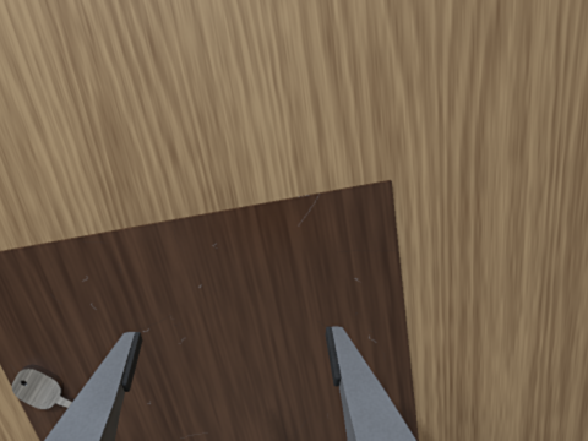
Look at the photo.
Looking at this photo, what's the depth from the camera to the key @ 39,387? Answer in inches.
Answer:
It's roughly 8.6 inches from the lens.
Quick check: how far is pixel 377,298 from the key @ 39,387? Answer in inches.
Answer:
I'd say 7.5 inches.
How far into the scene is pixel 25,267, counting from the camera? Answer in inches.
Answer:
Looks like 7.8 inches.
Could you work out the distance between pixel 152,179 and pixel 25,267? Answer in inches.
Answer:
Approximately 3.3 inches.
